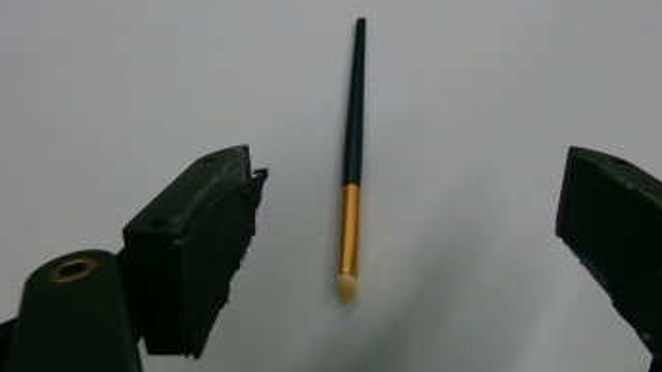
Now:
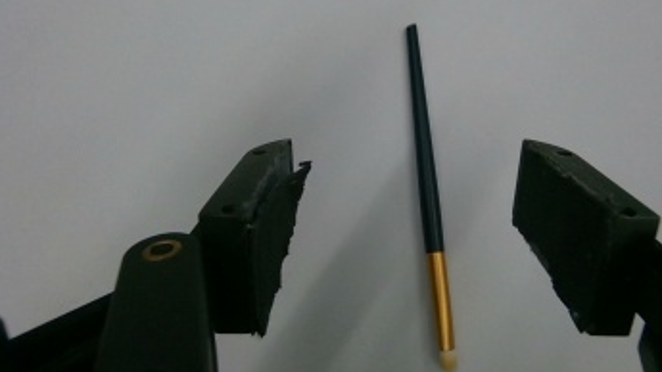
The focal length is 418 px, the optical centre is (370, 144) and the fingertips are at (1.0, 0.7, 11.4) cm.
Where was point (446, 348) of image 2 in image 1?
[345, 271]
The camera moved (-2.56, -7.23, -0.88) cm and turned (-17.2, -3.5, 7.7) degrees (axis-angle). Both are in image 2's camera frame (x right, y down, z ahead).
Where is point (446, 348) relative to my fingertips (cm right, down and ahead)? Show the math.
Same point in image 1: (345, 271)
Lens distortion: small
With the camera's turn undone = (345, 271) rotated by (17.2, 3.5, -7.7) degrees = (379, 142)
Disparity in y = 142 − 348 = -206 px
Pixels from centre = 142 − 144 = -2 px
Depth = (focal length × move down − pixels from centre × move ahead) ÷ disparity = (418 × (-7.23) − (-2) × (-0.88)) ÷ (-206) = (-3022.14 − 1.76) ÷ (-206) = -3023.9 ÷ (-206) = 14.7 cm
Right of the camera = (x − centre x) × depth ÷ focal length = (446 − 370) × 14.7 ÷ 418 = 2.7 cm
Down from the camera = (y − centre y) × depth ÷ focal length = (348 − 144) × 14.7 ÷ 418 = 7.2 cm
From the fingertips = (right, down, depth) − fingertips = (2.7, 7.2, 14.7) − (1.0, 0.7, 11.4) = (1.7, 6.5, 3.3) cm
If I closed now, would that point be between the fingertips? no
